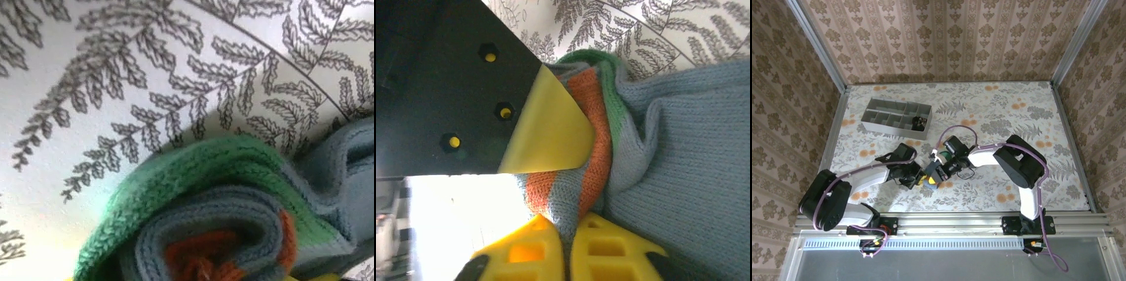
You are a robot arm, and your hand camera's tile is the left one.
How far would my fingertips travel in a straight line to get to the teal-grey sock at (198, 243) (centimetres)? 2.6
